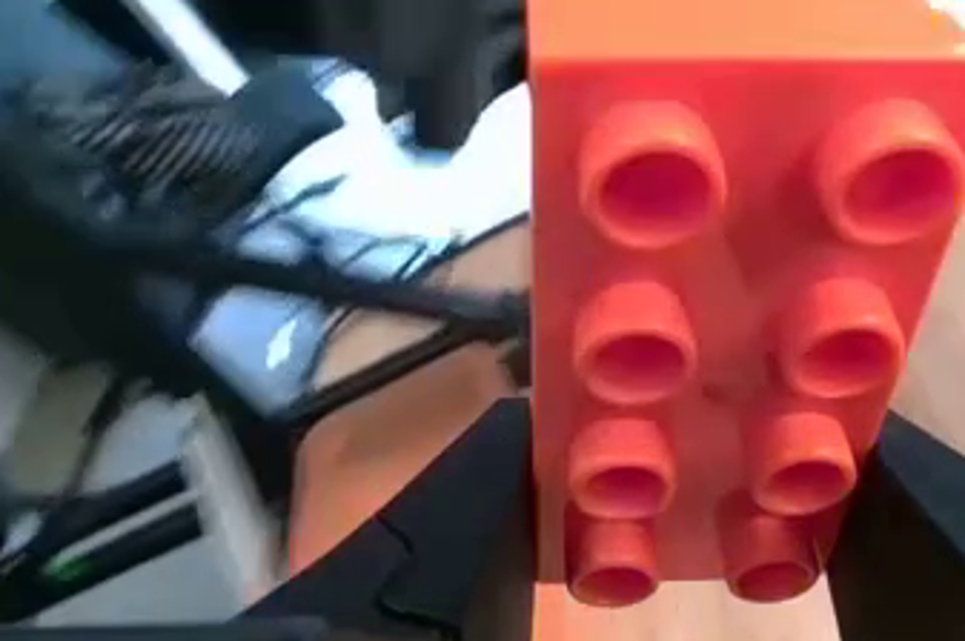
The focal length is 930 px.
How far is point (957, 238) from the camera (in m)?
0.524
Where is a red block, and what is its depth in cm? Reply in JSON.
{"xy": [777, 70], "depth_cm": 6.3}
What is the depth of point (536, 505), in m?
0.093
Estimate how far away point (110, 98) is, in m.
1.634
